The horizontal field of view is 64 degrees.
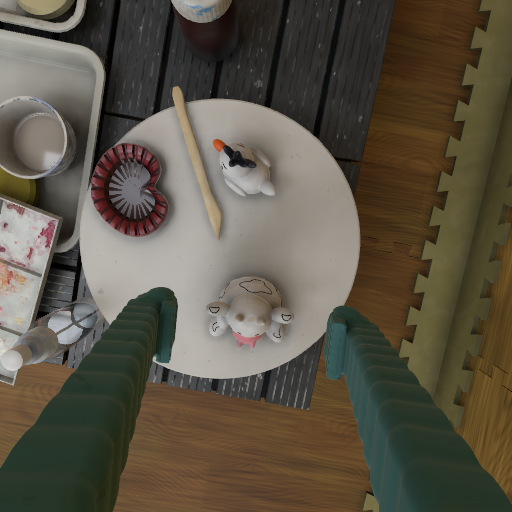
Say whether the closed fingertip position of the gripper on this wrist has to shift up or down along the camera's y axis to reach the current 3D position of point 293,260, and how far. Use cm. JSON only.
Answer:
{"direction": "up", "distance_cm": 5.0}

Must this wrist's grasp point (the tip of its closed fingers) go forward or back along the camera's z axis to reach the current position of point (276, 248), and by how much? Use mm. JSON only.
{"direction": "forward", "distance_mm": 93}

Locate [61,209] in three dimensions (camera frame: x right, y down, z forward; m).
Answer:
(-0.209, -0.050, 0.439)

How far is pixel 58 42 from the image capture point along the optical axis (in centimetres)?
40.0

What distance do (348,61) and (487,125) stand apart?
0.901ft

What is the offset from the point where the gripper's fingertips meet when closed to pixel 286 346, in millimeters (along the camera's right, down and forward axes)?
(33, 35, 103)

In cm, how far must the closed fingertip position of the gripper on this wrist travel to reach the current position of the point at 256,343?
10.7

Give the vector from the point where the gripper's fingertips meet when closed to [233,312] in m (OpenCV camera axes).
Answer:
(-0.015, -0.008, 0.036)

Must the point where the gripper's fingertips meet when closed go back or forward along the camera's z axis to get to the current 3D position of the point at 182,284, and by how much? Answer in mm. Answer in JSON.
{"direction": "forward", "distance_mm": 95}

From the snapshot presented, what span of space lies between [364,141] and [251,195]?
14.7 cm

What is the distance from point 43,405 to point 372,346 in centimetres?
58.3

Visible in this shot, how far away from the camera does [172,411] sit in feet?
2.047

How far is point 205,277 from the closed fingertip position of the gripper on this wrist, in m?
0.110

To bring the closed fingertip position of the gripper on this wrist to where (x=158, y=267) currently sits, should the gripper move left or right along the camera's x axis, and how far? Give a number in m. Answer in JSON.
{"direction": "left", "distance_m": 0.090}

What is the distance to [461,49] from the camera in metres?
0.574

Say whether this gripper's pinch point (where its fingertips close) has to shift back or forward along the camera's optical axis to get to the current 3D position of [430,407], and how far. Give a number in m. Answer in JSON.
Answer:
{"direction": "back", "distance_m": 0.156}

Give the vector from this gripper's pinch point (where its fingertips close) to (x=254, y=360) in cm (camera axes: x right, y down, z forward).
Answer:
(0.2, 4.9, 10.4)

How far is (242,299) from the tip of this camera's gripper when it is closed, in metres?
0.044

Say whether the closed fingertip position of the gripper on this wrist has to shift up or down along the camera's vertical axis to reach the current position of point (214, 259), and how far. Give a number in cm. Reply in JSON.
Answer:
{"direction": "up", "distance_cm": 5.1}

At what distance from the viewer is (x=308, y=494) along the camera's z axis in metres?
0.641
